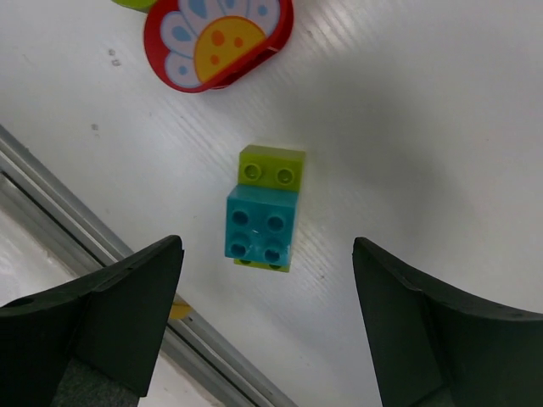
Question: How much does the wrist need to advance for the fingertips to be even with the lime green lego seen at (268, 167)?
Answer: 0.034 m.

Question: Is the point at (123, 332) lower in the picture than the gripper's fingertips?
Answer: Yes.

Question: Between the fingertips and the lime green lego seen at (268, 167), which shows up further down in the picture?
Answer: The fingertips.

